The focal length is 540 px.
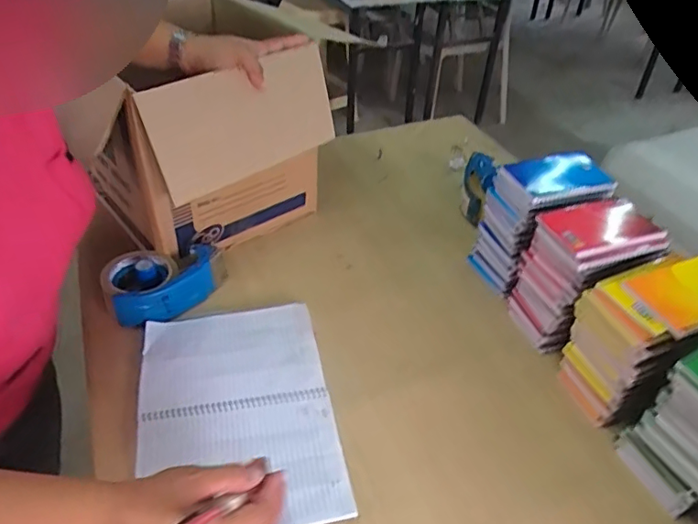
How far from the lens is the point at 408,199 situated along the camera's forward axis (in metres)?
1.077

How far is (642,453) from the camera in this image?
1.948ft

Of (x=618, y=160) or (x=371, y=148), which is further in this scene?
(x=371, y=148)

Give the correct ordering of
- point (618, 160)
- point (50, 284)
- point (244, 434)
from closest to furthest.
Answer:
point (50, 284) → point (244, 434) → point (618, 160)

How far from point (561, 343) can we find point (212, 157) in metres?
0.530

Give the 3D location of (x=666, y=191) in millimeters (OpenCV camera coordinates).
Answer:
(514, -115, 883)

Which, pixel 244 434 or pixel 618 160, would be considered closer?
pixel 244 434

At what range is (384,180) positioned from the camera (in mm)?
1106

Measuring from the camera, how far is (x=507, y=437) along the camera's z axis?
681 mm

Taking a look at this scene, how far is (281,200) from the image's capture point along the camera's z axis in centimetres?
91.2

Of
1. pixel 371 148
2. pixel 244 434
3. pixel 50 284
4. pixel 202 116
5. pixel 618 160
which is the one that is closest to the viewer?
pixel 50 284

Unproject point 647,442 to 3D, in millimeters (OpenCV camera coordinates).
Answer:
(319, 194, 583)

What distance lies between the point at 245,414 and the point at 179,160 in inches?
13.19

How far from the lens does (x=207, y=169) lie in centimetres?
74.9

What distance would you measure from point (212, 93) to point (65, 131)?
7.60 inches

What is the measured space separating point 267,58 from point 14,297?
1.448 ft

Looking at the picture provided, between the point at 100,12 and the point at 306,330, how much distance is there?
0.573m

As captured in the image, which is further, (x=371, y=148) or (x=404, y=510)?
(x=371, y=148)

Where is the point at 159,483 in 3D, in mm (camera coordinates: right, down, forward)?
(-155, 181, 446)

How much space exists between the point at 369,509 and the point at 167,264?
1.462 feet

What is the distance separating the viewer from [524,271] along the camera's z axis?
0.749 metres

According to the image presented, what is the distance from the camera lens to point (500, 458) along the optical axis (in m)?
0.654

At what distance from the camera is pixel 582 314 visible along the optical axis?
2.124ft
